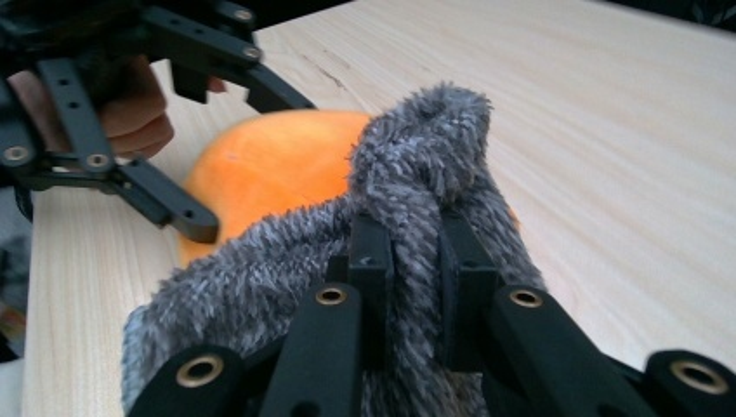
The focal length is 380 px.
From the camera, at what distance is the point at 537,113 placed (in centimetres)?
30.2

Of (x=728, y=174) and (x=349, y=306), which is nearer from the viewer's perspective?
(x=349, y=306)

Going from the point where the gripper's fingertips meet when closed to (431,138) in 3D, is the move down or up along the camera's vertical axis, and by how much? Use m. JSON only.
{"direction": "up", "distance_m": 0.024}

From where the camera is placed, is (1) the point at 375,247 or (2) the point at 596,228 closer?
(1) the point at 375,247

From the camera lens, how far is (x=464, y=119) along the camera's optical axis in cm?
9.5

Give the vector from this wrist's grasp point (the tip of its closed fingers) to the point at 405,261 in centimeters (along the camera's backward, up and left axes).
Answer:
(3.0, -0.5, 0.1)

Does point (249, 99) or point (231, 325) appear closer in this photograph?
point (231, 325)

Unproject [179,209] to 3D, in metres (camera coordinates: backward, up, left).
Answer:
(-0.134, 0.000, 0.067)

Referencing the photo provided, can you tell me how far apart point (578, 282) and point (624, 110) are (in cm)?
17.9

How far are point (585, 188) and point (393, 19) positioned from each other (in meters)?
0.338

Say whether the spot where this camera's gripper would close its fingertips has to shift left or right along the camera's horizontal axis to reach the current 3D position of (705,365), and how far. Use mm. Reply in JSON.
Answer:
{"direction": "right", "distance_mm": 41}

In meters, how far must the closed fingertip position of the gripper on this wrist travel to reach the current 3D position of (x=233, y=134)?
0.070

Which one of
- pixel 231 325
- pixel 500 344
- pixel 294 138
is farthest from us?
pixel 294 138

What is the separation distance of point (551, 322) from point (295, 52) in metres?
0.426

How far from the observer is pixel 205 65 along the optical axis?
17.0 cm

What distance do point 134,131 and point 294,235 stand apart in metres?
0.148

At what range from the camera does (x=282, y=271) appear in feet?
0.298

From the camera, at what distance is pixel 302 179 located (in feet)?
0.385

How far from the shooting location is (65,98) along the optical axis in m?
0.137

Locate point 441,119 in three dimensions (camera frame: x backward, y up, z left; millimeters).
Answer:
(-97, 23, -19)

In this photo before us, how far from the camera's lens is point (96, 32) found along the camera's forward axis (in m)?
0.152

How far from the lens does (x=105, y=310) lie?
209 mm

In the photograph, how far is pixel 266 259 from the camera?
0.308 feet

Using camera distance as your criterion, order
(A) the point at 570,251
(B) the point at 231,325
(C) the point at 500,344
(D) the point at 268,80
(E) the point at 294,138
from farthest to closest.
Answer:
(A) the point at 570,251, (D) the point at 268,80, (E) the point at 294,138, (B) the point at 231,325, (C) the point at 500,344

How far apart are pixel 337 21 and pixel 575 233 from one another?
399 millimetres

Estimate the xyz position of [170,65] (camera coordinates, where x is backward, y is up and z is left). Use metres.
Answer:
(-0.182, 0.070, 0.095)

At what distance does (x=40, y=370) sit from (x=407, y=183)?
0.216m
